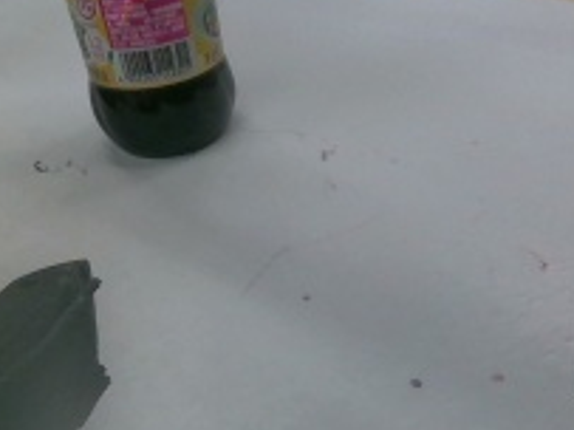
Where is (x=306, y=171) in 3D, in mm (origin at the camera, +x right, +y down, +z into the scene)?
(8, -18, 257)

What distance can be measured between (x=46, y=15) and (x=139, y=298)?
345 millimetres

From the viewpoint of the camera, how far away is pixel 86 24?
0.797 ft

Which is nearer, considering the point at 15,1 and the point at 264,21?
the point at 264,21

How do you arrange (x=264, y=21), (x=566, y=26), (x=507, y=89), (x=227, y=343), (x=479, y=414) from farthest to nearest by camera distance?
(x=264, y=21) > (x=566, y=26) > (x=507, y=89) > (x=227, y=343) > (x=479, y=414)

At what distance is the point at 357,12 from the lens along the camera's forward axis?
403mm

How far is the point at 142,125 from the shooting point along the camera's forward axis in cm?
26.2

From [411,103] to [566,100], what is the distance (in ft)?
0.231

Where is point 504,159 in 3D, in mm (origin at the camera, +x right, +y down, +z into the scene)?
(88, -22, 251)

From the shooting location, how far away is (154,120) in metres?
0.260

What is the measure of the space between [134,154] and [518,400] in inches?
7.55

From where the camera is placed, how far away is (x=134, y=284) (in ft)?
0.689

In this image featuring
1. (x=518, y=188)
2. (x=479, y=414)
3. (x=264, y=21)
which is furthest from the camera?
(x=264, y=21)

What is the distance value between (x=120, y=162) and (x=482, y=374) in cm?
18.3

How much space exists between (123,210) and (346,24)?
212mm

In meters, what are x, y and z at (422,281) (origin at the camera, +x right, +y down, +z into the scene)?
(0.044, 0.022, 0.198)

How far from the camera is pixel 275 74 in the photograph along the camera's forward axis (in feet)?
1.111

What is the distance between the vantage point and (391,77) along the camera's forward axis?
322 mm

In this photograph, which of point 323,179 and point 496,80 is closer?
point 323,179

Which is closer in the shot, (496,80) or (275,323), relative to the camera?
(275,323)

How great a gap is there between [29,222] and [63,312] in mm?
183

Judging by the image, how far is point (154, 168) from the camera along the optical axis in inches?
10.70

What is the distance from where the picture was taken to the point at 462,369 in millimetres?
168
